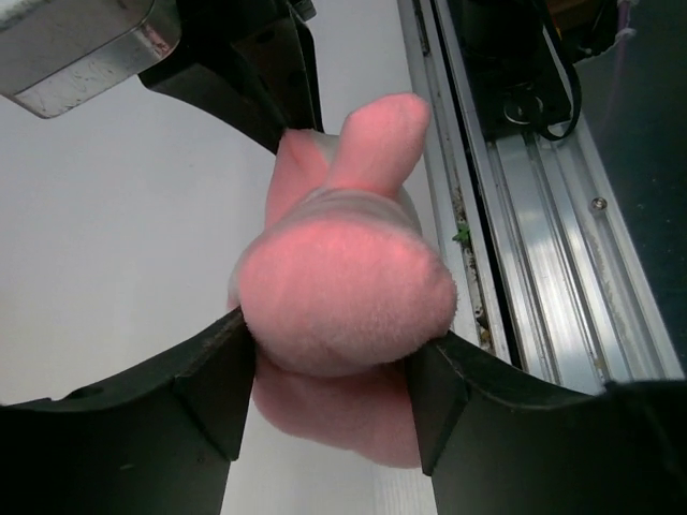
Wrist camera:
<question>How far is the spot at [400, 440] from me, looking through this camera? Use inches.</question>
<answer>About 5.0 in.</answer>
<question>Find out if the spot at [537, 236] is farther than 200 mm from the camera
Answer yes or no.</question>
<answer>Yes.</answer>
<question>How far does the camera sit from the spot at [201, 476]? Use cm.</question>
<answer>About 9.0 cm.</answer>
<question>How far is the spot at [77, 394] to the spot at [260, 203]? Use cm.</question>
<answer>About 33.5 cm.</answer>
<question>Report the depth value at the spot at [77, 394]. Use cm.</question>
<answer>About 7.4 cm.</answer>
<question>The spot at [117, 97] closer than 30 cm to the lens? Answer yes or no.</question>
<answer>No.</answer>
